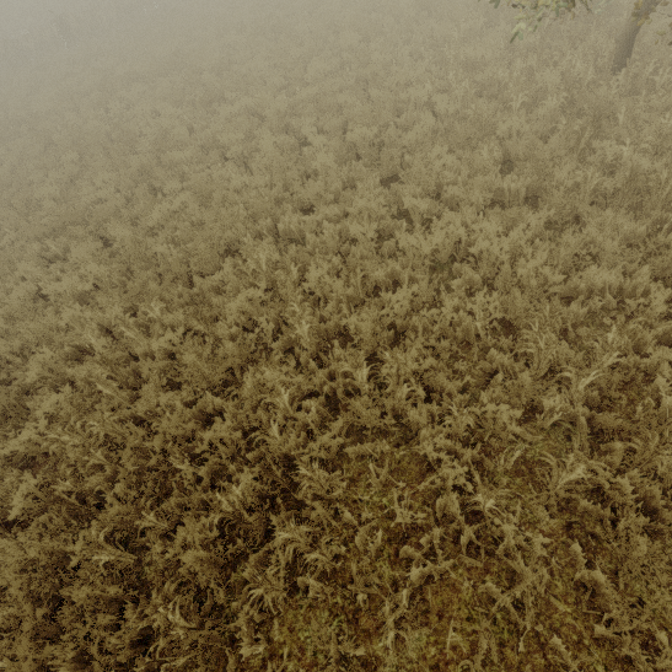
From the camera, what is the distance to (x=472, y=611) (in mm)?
3552

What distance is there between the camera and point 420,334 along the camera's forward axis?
4797 millimetres

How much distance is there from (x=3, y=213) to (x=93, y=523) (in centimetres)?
1000

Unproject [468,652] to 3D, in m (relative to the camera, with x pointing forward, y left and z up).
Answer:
(3.39, -1.12, -2.69)

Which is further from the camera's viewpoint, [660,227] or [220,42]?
[220,42]

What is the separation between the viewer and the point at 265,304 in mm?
5938

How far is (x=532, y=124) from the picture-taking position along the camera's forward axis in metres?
7.10

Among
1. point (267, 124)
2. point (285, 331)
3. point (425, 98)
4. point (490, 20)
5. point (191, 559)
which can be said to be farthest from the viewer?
point (490, 20)

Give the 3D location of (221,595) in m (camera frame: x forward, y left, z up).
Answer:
(3.81, 1.11, -2.50)

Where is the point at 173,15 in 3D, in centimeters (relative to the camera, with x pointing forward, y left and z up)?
(1990, 838, 1654)

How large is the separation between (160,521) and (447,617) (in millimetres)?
3133

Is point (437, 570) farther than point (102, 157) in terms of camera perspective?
No

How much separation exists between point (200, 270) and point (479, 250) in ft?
15.1

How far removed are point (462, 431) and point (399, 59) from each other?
1075 centimetres

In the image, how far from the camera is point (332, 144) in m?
8.14

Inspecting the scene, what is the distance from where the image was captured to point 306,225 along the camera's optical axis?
7.00 m

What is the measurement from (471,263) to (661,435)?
9.71ft

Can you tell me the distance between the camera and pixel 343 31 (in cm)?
1209

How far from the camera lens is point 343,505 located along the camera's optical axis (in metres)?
4.30

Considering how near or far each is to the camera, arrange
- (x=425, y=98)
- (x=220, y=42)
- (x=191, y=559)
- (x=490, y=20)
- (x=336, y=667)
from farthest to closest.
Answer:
(x=220, y=42) > (x=490, y=20) > (x=425, y=98) > (x=191, y=559) > (x=336, y=667)

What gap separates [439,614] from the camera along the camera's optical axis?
3.59 m

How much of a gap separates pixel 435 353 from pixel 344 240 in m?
2.83
